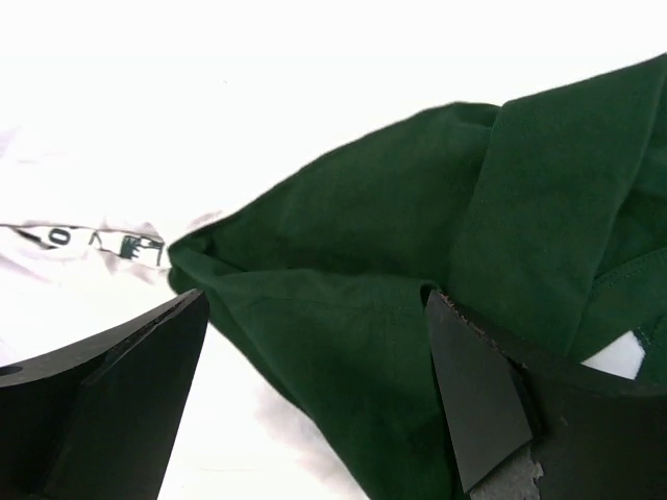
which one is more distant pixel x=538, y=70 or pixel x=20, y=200 pixel x=20, y=200
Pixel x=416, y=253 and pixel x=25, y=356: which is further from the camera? pixel x=25, y=356
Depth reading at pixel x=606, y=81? 16.2 cm
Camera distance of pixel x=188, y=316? 13.1 cm
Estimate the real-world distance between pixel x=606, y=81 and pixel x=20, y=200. 40.0 cm
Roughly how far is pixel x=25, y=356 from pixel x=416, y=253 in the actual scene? 33.3 cm
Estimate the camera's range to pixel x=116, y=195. 28.6 cm
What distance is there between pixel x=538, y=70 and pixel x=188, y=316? 18.5 cm
